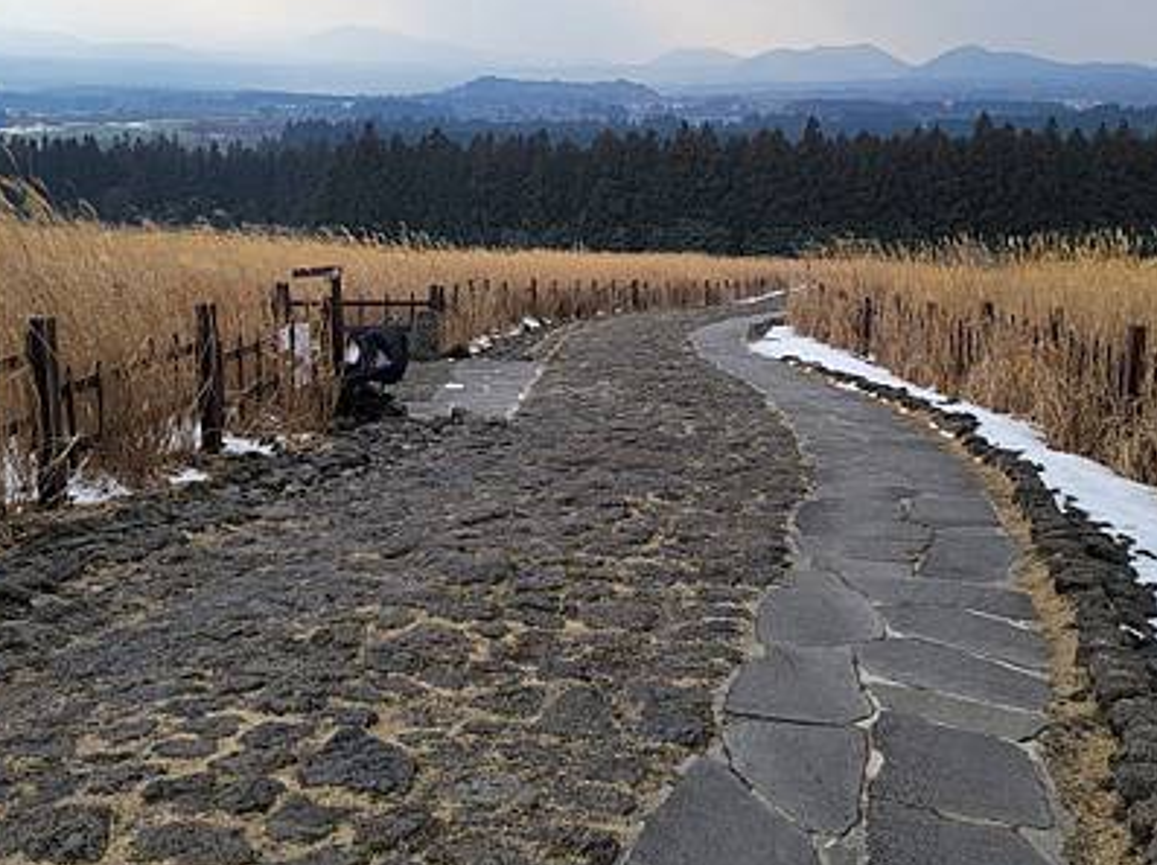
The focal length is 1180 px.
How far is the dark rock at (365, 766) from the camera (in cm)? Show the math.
Endpoints: (306, 758), (414, 777)
Actual size ≈ 28.5 cm
Apparent size = √((414 - 306)² + (777 - 758)²) = 110 px
Distance from the camera = focal length × actual size / apparent size = 1180 × 28.5 / 110 = 305.7 cm
